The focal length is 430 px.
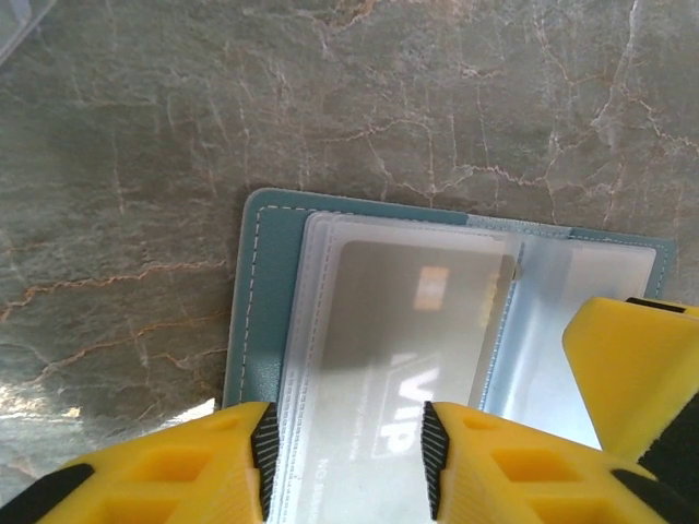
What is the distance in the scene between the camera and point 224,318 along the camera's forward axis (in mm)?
97

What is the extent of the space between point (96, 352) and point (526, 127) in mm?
120

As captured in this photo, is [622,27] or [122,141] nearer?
[122,141]

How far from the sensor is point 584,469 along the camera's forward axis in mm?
63

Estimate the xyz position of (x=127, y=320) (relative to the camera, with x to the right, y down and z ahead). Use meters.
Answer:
(-0.045, 0.012, 0.089)

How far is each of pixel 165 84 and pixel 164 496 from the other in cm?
7.0

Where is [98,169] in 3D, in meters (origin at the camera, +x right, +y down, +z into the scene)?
(-0.046, -0.017, 0.080)

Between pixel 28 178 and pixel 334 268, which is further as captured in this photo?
pixel 334 268

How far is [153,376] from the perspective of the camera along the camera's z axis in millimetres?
94

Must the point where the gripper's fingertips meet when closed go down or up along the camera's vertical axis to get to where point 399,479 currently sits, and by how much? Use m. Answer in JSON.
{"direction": "down", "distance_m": 0.026}

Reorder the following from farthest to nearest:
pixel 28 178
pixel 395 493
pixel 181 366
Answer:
pixel 395 493 > pixel 181 366 > pixel 28 178

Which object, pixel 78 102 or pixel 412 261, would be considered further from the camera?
pixel 412 261

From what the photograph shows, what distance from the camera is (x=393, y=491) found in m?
0.120

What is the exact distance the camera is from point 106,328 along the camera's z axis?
88 millimetres

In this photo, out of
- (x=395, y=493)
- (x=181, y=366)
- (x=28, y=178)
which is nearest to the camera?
(x=28, y=178)

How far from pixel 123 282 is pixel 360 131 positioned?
0.061m

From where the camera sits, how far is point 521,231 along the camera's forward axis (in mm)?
123

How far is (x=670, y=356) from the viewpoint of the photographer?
0.274 feet

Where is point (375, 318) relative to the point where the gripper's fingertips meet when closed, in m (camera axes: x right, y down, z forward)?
(0.006, -0.021, 0.010)

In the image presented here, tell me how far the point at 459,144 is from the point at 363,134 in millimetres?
28

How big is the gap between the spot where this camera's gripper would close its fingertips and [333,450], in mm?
18

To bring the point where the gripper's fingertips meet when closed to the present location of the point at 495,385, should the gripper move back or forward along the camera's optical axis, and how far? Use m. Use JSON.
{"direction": "forward", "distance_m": 0.033}

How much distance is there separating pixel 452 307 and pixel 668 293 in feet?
0.386

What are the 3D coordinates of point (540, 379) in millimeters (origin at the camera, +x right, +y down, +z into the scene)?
(62, 37, 135)

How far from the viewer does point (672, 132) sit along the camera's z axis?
0.476 feet

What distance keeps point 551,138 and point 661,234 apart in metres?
0.072

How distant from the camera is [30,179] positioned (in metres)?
0.076
